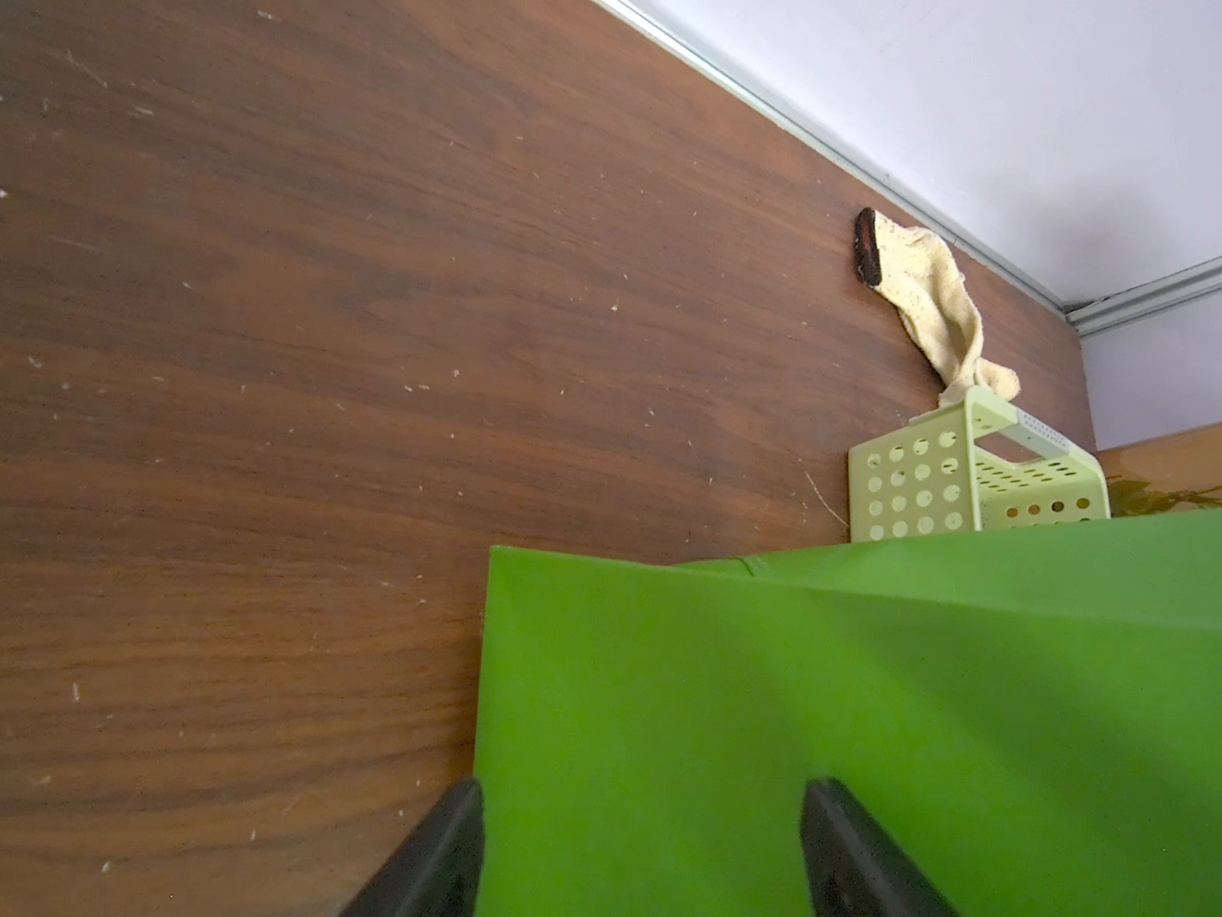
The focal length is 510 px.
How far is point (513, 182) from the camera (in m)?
0.248
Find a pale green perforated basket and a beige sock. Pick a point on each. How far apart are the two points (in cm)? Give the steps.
Pale green perforated basket: at (936, 477), depth ≈ 29.7 cm
Beige sock: at (929, 302), depth ≈ 42.8 cm
Difference in the image plane ≈ 15.8 cm
Depth difference = 42.8 - 29.7 = 13.1 cm
Total distance = √(difference in the image plane² + depth difference²) = √(15.8² + 13.1²) = 20.5 cm
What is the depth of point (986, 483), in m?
0.413
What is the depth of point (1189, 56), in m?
0.364
